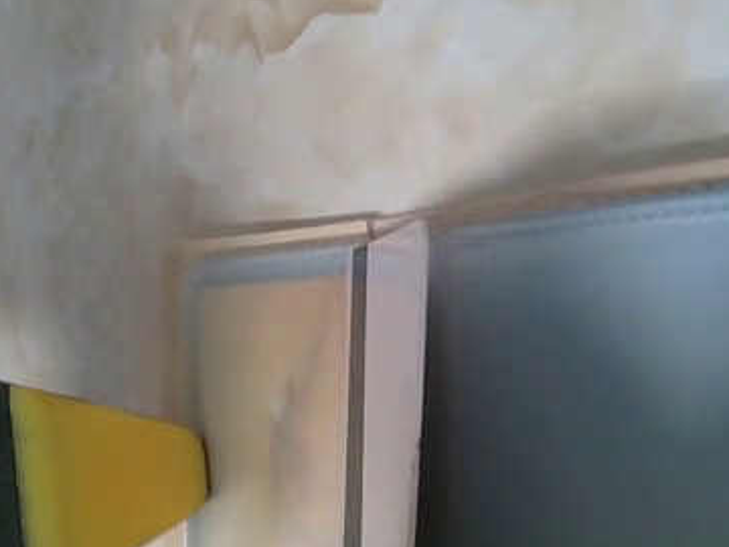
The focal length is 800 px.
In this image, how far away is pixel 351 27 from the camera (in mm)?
145

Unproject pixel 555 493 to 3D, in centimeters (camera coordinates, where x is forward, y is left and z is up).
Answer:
(10.2, -2.5, -2.9)

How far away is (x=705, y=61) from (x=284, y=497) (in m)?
0.100

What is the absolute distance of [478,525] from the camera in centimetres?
11.1

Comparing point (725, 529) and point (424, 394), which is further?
point (424, 394)

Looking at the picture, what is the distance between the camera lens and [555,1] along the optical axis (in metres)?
0.112

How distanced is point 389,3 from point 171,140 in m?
0.076

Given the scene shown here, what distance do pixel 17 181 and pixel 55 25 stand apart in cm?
5.4

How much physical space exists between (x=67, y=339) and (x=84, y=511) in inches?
4.72

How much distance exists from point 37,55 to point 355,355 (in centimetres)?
18.8

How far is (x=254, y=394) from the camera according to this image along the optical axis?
0.512ft

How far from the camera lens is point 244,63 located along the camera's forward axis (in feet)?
0.563

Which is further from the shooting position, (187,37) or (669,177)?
(187,37)

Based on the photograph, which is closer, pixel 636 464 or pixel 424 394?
pixel 636 464

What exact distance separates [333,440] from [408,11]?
2.83 inches

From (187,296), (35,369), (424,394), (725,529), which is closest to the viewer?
(725,529)

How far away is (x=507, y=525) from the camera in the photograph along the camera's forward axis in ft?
0.353

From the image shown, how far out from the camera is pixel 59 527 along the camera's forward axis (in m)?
0.123

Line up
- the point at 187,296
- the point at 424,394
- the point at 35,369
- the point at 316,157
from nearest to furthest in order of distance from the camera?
1. the point at 424,394
2. the point at 316,157
3. the point at 187,296
4. the point at 35,369

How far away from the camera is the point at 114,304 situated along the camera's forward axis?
0.213 meters

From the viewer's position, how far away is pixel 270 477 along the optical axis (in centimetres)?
14.9

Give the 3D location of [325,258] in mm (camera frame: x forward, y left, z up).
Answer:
(142, 7, 2)

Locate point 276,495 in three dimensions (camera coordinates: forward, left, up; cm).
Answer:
(14.7, 1.6, -4.2)
